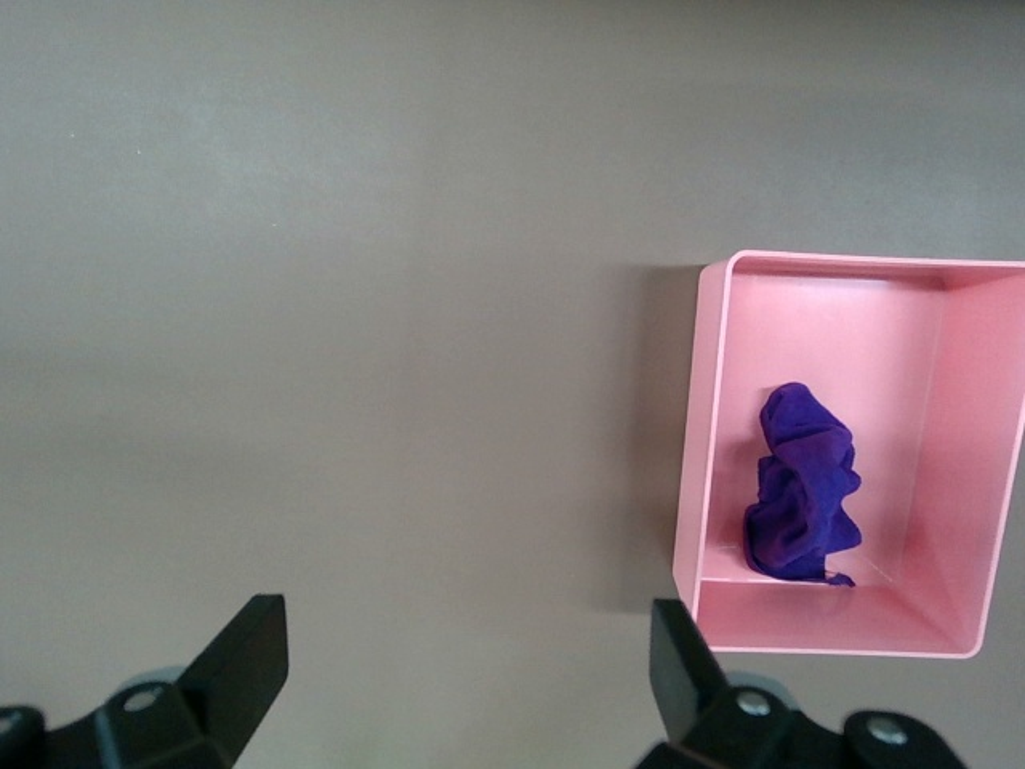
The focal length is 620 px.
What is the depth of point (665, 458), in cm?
58.2
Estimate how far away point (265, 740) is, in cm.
64.2
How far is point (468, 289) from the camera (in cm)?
55.1
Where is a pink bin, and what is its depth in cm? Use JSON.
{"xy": [703, 450], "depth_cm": 49.9}
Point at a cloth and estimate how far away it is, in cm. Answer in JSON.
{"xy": [799, 499], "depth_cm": 51.2}
